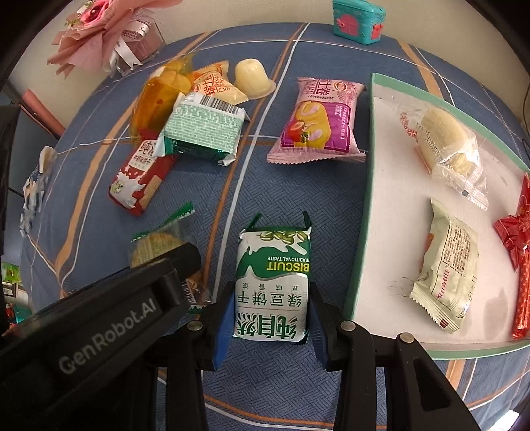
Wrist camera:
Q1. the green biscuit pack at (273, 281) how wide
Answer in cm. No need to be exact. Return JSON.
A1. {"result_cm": 4}

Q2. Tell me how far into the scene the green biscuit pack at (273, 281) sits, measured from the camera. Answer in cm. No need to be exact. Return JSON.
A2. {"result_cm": 10}

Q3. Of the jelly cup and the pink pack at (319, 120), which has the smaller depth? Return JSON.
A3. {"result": "pink pack"}

